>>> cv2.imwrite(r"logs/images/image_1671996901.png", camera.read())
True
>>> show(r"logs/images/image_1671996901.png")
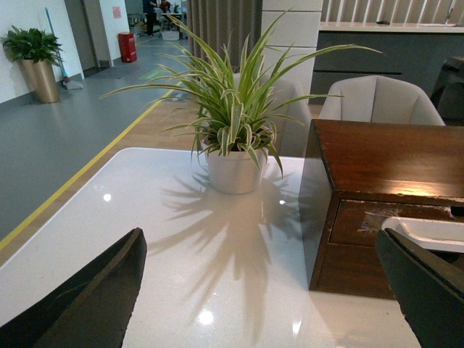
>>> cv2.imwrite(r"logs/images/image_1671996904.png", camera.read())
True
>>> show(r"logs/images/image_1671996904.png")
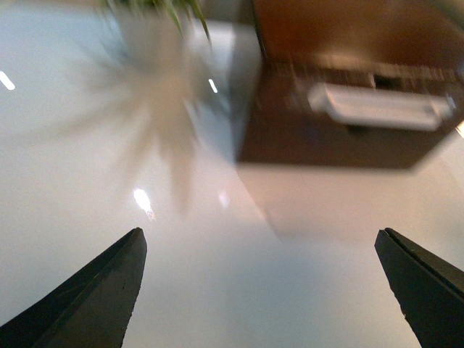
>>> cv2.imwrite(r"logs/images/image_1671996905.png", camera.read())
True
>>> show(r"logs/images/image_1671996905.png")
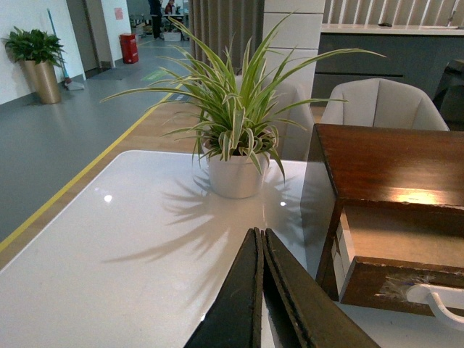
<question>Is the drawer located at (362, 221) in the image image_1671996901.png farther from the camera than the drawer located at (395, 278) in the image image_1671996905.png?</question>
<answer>yes</answer>
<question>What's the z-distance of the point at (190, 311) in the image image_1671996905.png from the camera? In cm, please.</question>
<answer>46</answer>
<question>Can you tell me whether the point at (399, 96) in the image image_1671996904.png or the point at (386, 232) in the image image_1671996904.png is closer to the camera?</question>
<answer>point at (386, 232) in the image image_1671996904.png</answer>
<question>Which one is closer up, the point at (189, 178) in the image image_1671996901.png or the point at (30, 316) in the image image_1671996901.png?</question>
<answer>point at (30, 316) in the image image_1671996901.png</answer>
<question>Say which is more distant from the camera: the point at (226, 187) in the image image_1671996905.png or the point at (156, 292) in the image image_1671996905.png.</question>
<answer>point at (226, 187) in the image image_1671996905.png</answer>
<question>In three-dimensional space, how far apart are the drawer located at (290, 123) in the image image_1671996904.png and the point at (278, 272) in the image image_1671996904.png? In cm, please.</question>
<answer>21</answer>
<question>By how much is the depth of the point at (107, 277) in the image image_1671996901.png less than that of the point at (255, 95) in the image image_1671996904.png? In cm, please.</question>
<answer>30</answer>
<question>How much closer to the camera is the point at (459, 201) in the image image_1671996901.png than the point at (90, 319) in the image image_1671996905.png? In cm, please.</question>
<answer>9</answer>
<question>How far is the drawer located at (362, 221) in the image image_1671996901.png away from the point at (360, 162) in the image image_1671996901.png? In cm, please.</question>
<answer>10</answer>
